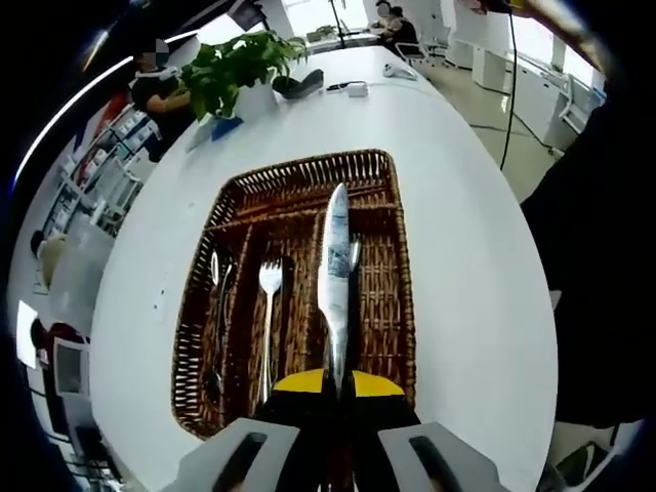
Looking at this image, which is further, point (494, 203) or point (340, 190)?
point (494, 203)

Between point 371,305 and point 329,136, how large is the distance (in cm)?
33.4

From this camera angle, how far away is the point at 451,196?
0.26m

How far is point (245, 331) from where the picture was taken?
0.21 metres

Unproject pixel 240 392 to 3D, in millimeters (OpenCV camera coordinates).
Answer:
(-107, 133, 184)

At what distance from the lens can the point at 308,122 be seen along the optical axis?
0.41m

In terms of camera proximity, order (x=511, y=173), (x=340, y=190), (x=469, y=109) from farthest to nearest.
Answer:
(x=469, y=109), (x=511, y=173), (x=340, y=190)

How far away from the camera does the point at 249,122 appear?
20.17 inches

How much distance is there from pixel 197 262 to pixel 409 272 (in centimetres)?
25.1

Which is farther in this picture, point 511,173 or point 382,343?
point 511,173

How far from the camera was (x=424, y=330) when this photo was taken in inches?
7.70

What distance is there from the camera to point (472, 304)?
19.5 centimetres

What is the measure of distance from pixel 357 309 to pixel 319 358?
6.1 cm

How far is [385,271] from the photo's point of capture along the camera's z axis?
0.22m

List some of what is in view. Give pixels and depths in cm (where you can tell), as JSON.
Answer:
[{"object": "fork", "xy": [268, 313], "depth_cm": 22.2}, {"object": "table knife", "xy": [334, 268], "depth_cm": 13.6}, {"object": "potted plant", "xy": [237, 70]}, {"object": "brown wicker tray", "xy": [395, 204], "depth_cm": 20.3}, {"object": "spoon", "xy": [215, 269], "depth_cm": 25.3}, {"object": "white oval table", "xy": [461, 256], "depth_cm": 21.9}]

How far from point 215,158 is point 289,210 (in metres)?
0.38

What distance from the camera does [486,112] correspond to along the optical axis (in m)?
1.45

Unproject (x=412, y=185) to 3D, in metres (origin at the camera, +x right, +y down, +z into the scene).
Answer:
(0.099, -0.114, 0.275)
